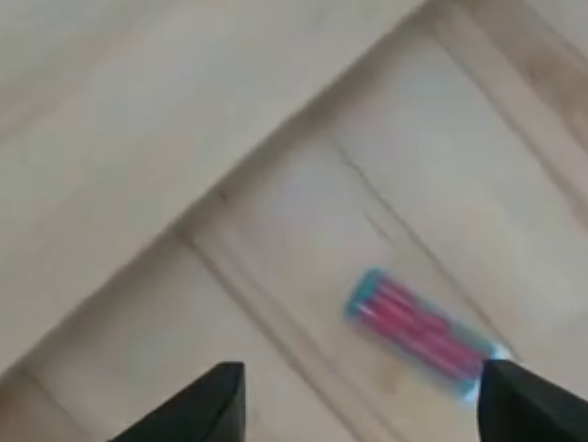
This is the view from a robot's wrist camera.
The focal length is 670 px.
Which is the more distant of the spot at pixel (388, 147) and the spot at pixel (190, 174)? Format: JSON
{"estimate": "spot at pixel (388, 147)"}
The spot at pixel (459, 106) or the spot at pixel (258, 15), farther from camera? Format: JSON
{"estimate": "spot at pixel (459, 106)"}
how far away is the spot at pixel (139, 405) from the camera in this shot
Use m. Format: JSON
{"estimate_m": 0.258}
The spot at pixel (227, 91) is how far from the camera? Use m. Format: JSON
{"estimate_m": 0.227}
the camera and the spot at pixel (122, 337) less than 0.4 metres apart? Format: JSON
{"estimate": true}
How far would I have to move to get from the spot at pixel (227, 91) to the spot at pixel (388, 147) in a straight line? Use m. Format: JSON
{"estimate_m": 0.079}
Calculate the distance from the spot at pixel (139, 405) to the spot at pixel (122, 337). Use m. Format: JSON
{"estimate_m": 0.027}
How far is the spot at pixel (258, 15) to the spot at pixel (459, 106)? Use m. Format: JSON
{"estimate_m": 0.096}
